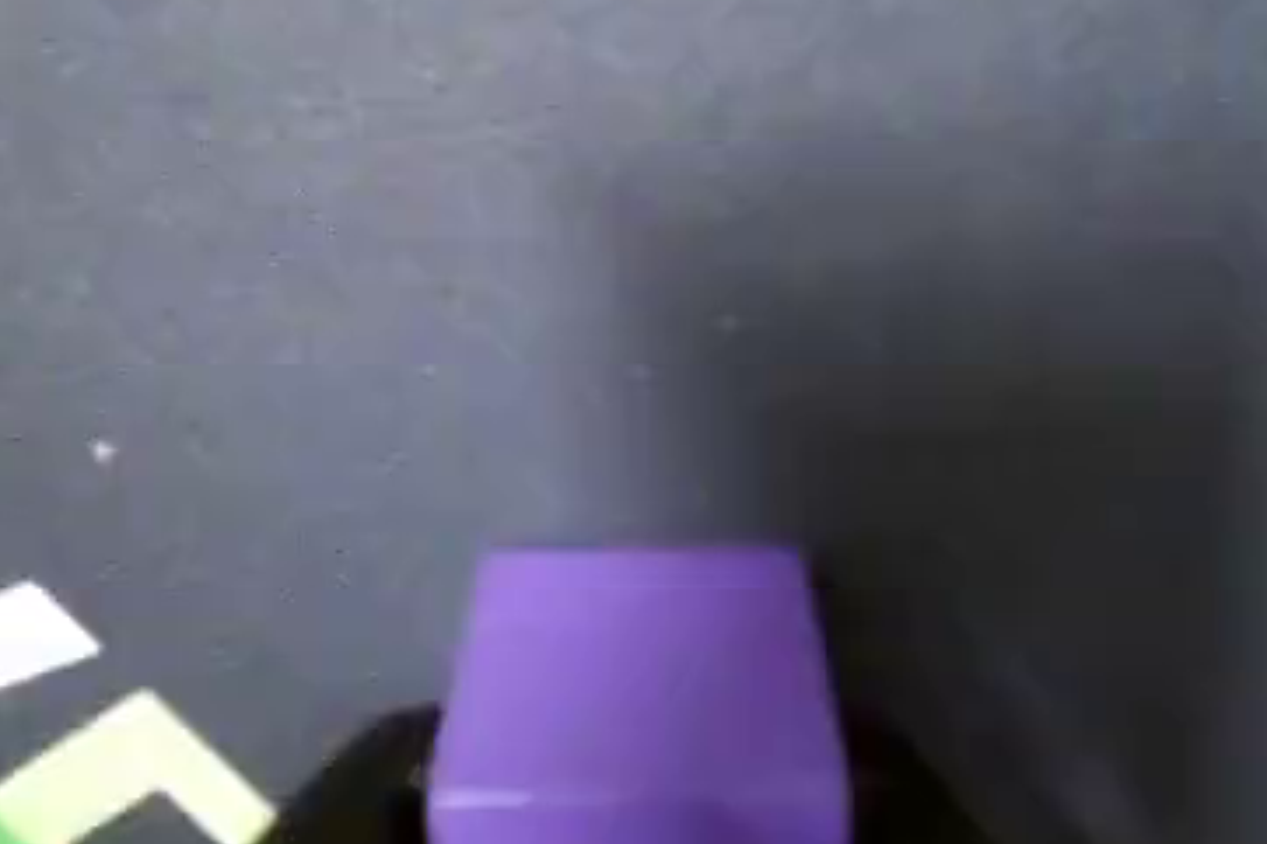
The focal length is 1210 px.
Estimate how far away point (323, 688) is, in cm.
10.0
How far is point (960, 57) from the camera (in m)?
0.080
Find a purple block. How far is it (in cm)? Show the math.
Position in the image: (638, 814)
Opposite edges: (432, 821), (848, 821)
Apparent size = 848 − 432 = 416 px
Actual size ≈ 2.5 cm
Depth = focal length × actual size ÷ apparent size = 1210 × 2.5 ÷ 416 = 7.3 cm
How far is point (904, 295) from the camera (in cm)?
8.6
